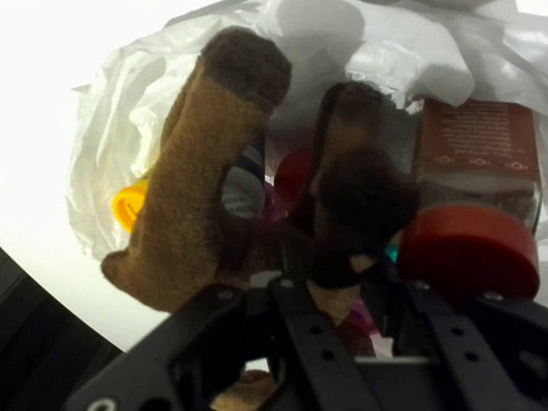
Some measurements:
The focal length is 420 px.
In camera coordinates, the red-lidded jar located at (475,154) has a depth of 6.2 in.
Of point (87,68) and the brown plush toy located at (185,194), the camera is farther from point (87,68).
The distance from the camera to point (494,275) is 5.0 in.
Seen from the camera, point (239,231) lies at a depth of 6.2 in.
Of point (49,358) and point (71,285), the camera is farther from point (49,358).
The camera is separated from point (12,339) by 78.2 in.
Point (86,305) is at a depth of 23.8 in.
